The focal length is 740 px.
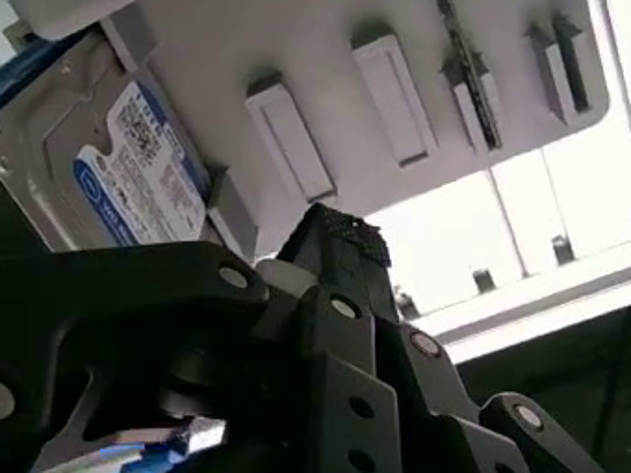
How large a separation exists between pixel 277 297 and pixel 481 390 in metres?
1.353

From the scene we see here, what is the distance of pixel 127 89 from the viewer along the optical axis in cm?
26.8

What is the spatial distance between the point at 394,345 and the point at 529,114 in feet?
0.717

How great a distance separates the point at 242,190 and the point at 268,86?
5.1cm

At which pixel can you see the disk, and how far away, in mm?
(101, 162), 223 mm

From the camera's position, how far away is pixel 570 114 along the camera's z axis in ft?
0.968

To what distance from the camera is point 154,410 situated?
0.106 m

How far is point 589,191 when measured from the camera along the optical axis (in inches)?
13.56

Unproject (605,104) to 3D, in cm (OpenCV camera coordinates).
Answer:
(11.4, -5.1, 29.7)

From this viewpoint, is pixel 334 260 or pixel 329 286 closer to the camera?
pixel 329 286

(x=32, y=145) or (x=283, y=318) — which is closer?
(x=283, y=318)

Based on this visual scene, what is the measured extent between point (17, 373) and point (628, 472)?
5.541 feet

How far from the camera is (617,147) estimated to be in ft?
1.098

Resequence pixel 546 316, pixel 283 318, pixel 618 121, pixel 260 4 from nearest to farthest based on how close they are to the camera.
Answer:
pixel 283 318 → pixel 260 4 → pixel 618 121 → pixel 546 316

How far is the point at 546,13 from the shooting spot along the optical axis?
300 mm

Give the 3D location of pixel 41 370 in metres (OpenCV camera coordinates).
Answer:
(-0.029, 0.014, 0.076)

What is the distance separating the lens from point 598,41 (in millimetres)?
313

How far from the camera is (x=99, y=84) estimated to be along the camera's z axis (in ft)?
0.804
